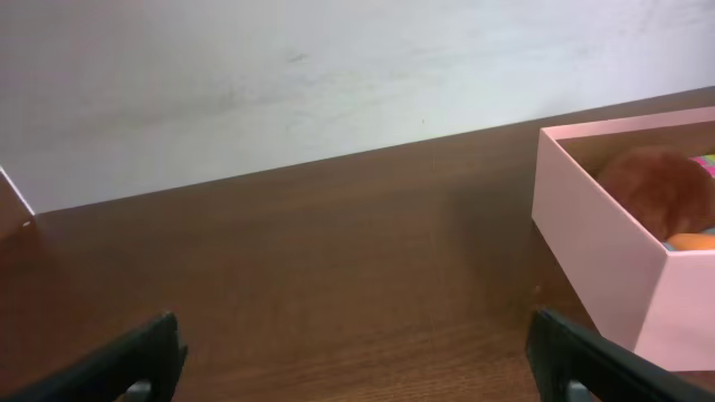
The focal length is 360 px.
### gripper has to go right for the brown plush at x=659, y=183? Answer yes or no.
Yes.

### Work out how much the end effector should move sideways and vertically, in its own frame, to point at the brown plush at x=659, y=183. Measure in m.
0.243 metres right / 0.042 metres down.

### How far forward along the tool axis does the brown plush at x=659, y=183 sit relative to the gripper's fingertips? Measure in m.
0.196 metres.

